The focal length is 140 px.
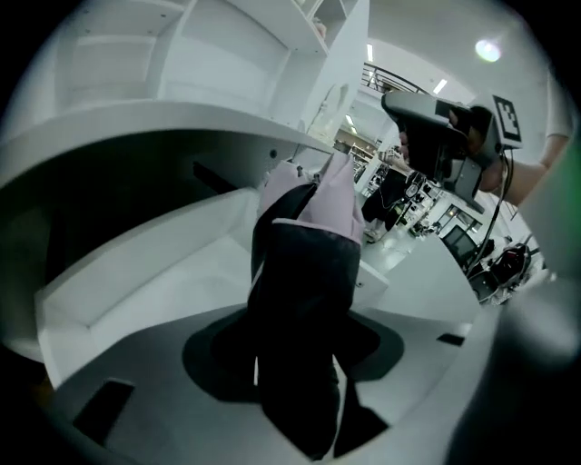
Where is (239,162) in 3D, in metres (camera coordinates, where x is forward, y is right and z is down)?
(0.249, -0.106, -0.144)

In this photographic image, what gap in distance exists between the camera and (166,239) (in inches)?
5.57

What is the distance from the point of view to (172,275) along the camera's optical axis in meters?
0.158

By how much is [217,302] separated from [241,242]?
0.118 m

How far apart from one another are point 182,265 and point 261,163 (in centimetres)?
21.7

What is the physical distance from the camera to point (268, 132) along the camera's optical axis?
105mm

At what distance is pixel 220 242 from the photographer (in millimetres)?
230

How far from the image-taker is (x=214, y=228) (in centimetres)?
21.3

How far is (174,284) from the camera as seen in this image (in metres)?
0.152

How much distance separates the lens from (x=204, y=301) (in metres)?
0.154

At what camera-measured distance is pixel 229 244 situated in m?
0.233

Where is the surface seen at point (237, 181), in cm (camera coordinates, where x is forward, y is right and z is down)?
(26.8, -11.5, -11.0)

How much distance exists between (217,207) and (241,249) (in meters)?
0.085

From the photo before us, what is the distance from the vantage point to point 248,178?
25.3cm

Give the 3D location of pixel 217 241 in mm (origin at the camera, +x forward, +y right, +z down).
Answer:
(230, -135, 14)

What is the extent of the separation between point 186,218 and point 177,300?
111mm
